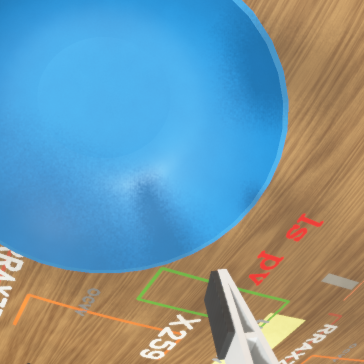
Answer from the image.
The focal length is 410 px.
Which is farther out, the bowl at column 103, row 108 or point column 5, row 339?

Point column 5, row 339

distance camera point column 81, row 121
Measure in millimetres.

Roughly 240 millimetres

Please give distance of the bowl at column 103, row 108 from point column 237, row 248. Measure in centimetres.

Roughly 16.4 centimetres

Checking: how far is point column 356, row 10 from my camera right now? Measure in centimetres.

Roughly 22.6 centimetres

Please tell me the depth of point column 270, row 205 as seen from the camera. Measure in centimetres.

Roughly 30.7 centimetres

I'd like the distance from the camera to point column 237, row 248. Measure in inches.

Roughly 13.0 inches

